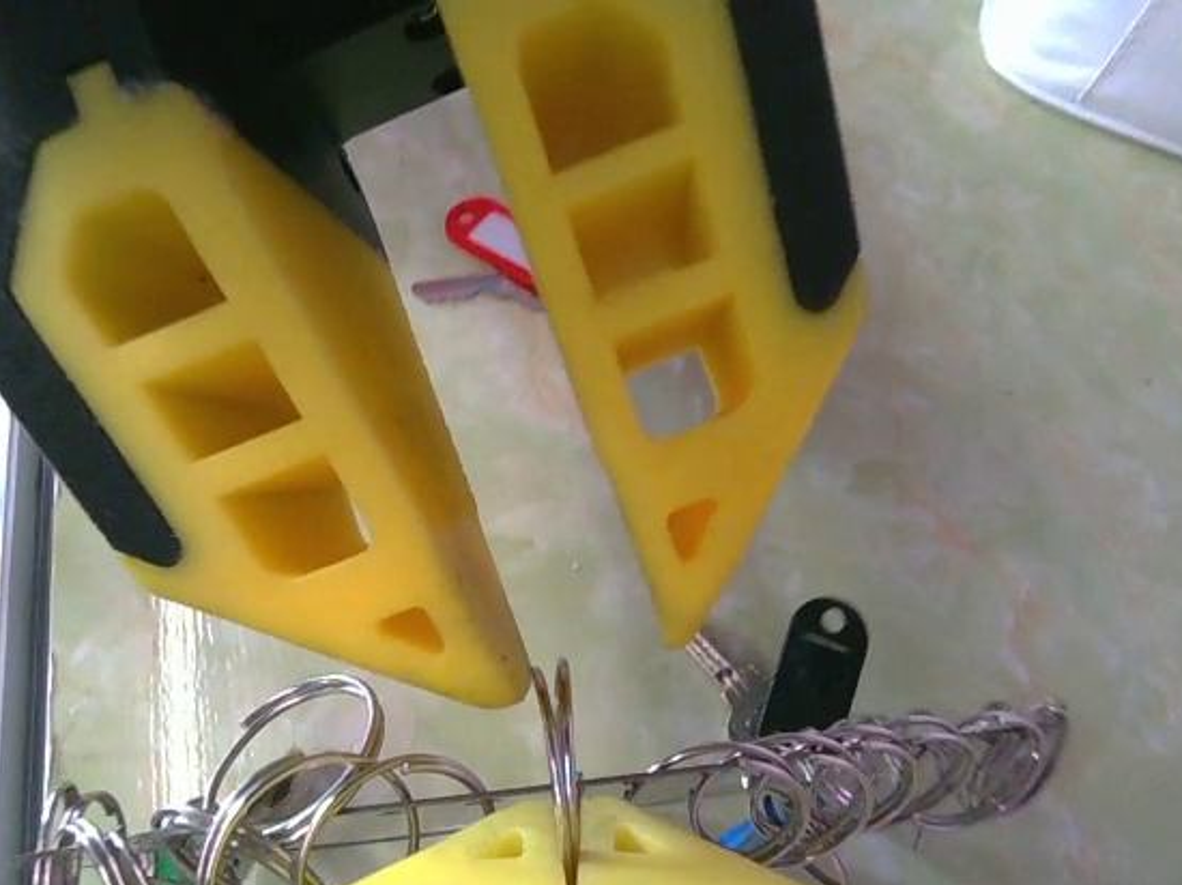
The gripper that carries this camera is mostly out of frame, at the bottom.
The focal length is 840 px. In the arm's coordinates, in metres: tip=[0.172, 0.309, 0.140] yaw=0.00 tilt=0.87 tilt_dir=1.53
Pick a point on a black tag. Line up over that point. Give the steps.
Black tag: at (813, 662)
Going straight down, the gripper lands at: (546, 878)
Gap right in the picture ≈ 0.072 m
Gap up in the picture ≈ 0.052 m
Picture right, in the arm's axes = (cos(yaw), sin(yaw)) = (cos(0.00), sin(0.00)) = (1.000, 0.000)
Picture up, in the arm's axes = (-sin(yaw), cos(yaw)) = (0.000, 1.000)
Move = gap right × picture right + gap up × picture up = 0.072 × (1.000, 0.000) + 0.052 × (0.000, 1.000) = (0.072, 0.052) m
Goal = tip + move = (0.172, 0.309) + (0.072, 0.052) = (0.244, 0.361) m
Length of the move = √(0.072² + 0.052²) = 0.089 m
Lined up before moving (within 0.02 m)? 0.089 ≥ 0.02, so no
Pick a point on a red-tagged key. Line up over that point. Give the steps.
Red-tagged key: at (484, 233)
Going straight down, the gripper lands at: (546, 878)
Gap right in the picture ≈ -0.019 m
Gap up in the picture ≈ 0.198 m
Picture right, in the arm's axes = (cos(yaw), sin(yaw)) = (cos(0.00), sin(0.00)) = (1.000, 0.000)
Picture up, in the arm's axes = (-sin(yaw), cos(yaw)) = (0.000, 1.000)
Move = gap right × picture right + gap up × picture up = -0.019 × (1.000, 0.000) + 0.198 × (0.000, 1.000) = (-0.019, 0.198) m
Goal = tip + move = (0.172, 0.309) + (-0.019, 0.198) = (0.153, 0.507) m
Length of the move = √((-0.019)² + 0.198²) = 0.199 m
Lined up before moving (within 0.02 m)? 0.199 ≥ 0.02, so no
